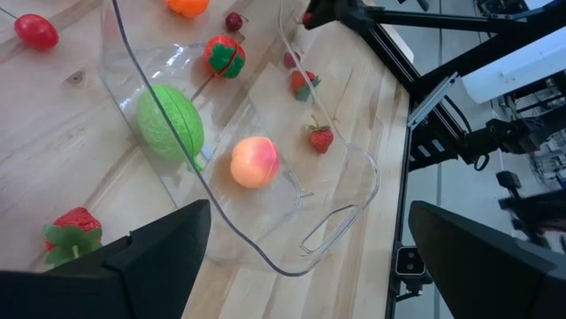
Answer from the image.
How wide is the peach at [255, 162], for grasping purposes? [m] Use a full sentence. To grasp the peach at [255, 162], the gripper must open about 0.052 meters.
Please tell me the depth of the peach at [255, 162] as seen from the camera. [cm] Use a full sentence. The peach at [255, 162] lies at roughly 28.5 centimeters from the camera.
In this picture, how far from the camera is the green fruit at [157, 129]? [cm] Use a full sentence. In this image, the depth of the green fruit at [157, 129] is roughly 23.4 centimeters.
